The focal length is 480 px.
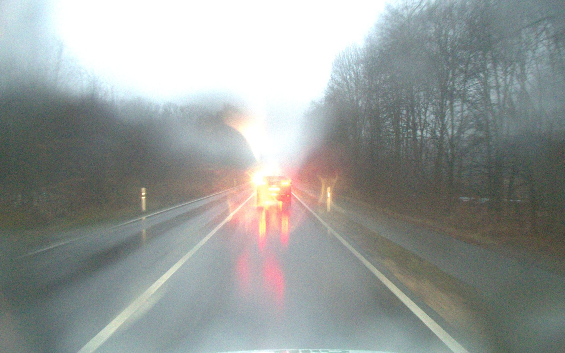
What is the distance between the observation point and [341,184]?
2116 centimetres

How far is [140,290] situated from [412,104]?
1377 inches

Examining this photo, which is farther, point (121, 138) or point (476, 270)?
point (121, 138)

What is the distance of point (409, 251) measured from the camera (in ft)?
33.7

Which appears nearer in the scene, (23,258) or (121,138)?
(23,258)

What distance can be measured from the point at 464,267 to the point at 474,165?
1563cm

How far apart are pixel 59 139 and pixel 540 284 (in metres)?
29.9

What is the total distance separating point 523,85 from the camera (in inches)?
859

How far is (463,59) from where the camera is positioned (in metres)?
17.2

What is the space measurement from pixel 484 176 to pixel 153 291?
18.7m

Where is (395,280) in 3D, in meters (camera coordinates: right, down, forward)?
(1.61, 1.51, 7.06)

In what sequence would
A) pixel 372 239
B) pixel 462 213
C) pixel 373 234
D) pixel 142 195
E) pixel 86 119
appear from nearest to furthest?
pixel 372 239 < pixel 373 234 < pixel 142 195 < pixel 462 213 < pixel 86 119

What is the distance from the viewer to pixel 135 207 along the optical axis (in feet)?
69.1

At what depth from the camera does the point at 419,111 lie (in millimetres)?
32328

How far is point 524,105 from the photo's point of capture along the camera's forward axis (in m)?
21.8

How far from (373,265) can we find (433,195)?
86.9 feet

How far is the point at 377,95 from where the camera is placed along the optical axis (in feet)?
123

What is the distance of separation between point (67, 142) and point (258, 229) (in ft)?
52.0

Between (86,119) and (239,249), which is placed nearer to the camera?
(239,249)

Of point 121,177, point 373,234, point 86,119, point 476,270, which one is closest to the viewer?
point 476,270

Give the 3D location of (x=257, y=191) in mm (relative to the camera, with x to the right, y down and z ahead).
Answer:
(-1404, 824, 22741)

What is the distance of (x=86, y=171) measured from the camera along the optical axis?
33971 mm

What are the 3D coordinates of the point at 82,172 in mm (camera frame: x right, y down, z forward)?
(-14776, -76, 34302)
